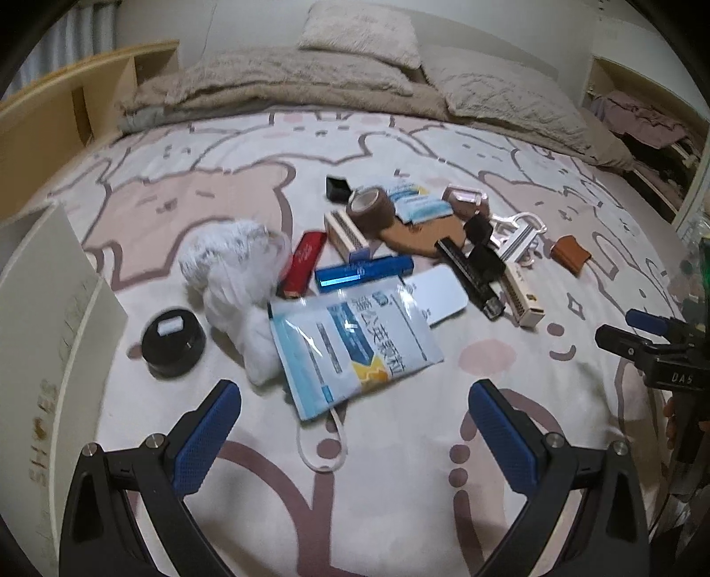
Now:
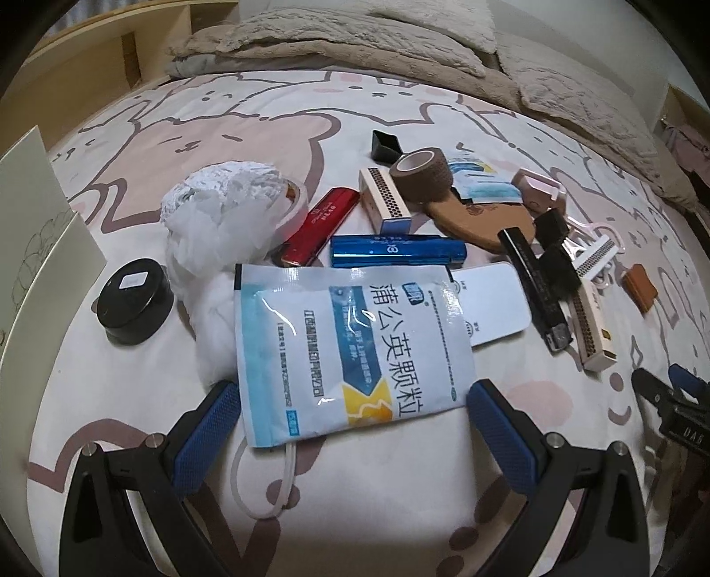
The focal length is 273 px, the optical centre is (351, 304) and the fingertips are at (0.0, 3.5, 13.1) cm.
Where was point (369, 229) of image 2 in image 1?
[340, 259]
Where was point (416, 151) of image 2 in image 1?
[364, 192]
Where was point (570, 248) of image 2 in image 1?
[497, 240]
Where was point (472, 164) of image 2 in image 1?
[409, 190]
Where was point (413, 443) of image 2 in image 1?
[406, 395]
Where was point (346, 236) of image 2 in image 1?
[326, 269]
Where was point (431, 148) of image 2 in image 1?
[375, 188]
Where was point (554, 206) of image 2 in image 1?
[479, 210]
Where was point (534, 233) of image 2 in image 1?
[465, 236]
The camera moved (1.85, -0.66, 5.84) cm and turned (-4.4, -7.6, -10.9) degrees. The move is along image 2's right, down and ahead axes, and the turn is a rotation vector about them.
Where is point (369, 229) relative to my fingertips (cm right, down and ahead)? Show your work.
Match in image 1: (340, 259)
Lens distortion: small
Corrected for the turn = (340, 259) rotated by (4.4, 7.6, 10.9) degrees = (387, 239)
Parallax in x = 387 - 369 = 18 px
Pixels from centre = 387 - 351 = 36 px
Depth = (focal length * move right - pixels from centre * move ahead) / parallax = (273 * 1.85 - 36 * 5.84) / 18 = (505.05 - 210.24) / 18 = 294.81 / 18 = 16.4 cm
Right of the camera = (x - centre x) * depth / focal length = (369 - 351) * 16.4 / 273 = 1.1 cm
Down from the camera = (y - centre y) * depth / focal length = (229 - 304) * 16.4 / 273 = -4.5 cm
Offset = (right, down, depth) - fingertips = (1.1, -4.5, 16.4) - (0.0, 3.5, 13.1) = (1.1, -8.0, 3.3) cm
Would the fingertips close on that exact spot? no
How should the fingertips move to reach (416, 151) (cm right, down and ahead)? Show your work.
Match in image 1: (364, 192)
Lens distortion: too large to triangulate
Depth ~ 18.1 cm
Right of the camera ~ 5.0 cm
Down from the camera ~ -11.7 cm
Offset = (right, down, depth) - fingertips = (5.0, -11.7, 18.1) - (0.0, 3.5, 13.1) = (5.0, -15.2, 5.0) cm
Would the fingertips close on that exact spot? no
